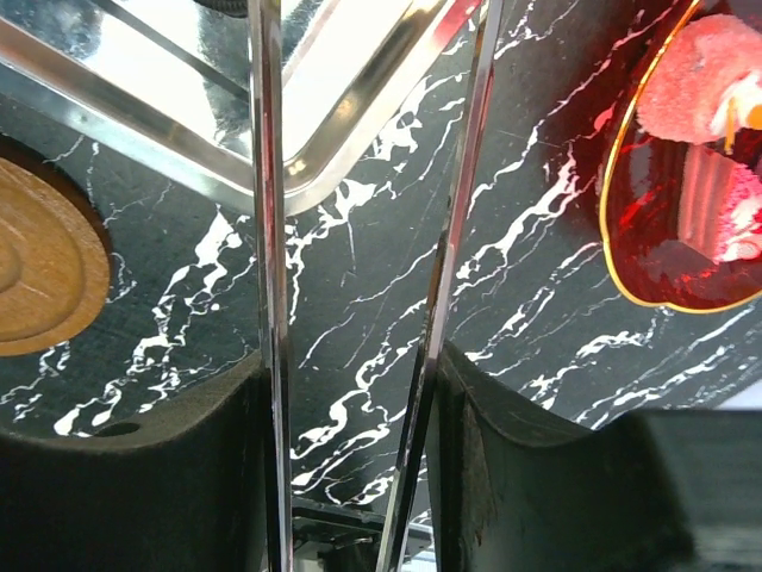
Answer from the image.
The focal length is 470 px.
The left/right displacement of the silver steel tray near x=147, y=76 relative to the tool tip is 0.078 meters to the left.
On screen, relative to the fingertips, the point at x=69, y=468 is lower.
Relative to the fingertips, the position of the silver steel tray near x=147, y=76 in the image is higher.
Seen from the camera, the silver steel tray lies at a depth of 0.174 meters.
